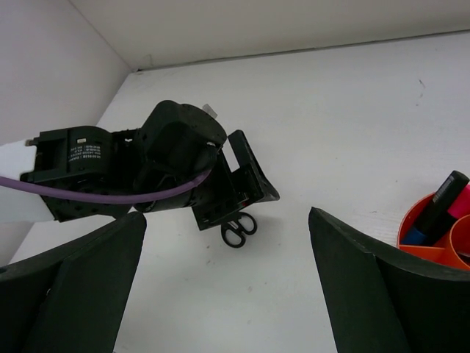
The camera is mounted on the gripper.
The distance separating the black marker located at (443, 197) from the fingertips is 273 millimeters.
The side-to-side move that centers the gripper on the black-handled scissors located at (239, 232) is 11 millimeters right.
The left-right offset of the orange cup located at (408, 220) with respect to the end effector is 203 millimeters right.
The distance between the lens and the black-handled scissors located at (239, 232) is 500 millimeters.
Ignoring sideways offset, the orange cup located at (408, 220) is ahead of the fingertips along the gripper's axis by 92 millimeters.
